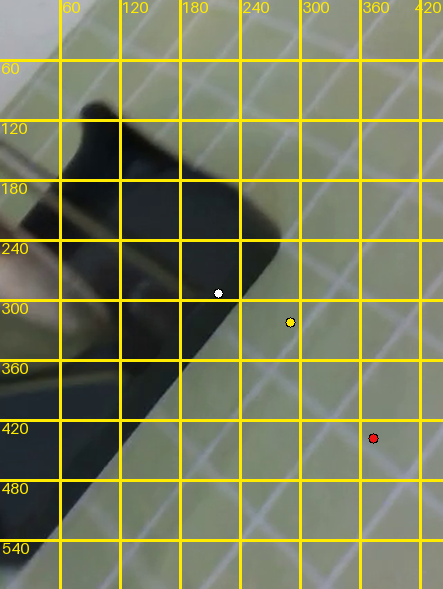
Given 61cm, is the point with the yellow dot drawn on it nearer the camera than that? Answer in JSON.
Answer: {"estimate": true}
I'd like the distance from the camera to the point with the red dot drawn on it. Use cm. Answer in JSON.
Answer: {"estimate_cm": 33.8}
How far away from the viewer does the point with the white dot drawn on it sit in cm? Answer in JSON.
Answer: {"estimate_cm": 38.6}
